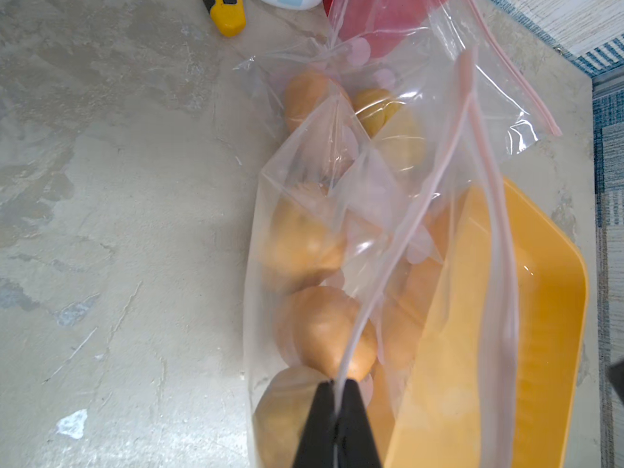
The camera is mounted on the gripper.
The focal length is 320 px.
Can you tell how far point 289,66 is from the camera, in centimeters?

31.6 centimeters

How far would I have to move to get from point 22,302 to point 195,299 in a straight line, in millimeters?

106 millimeters

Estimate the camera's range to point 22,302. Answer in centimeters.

23.0 centimeters

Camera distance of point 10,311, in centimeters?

22.7 centimeters

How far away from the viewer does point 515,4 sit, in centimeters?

48.5 centimeters

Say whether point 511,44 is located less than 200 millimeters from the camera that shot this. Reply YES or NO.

NO

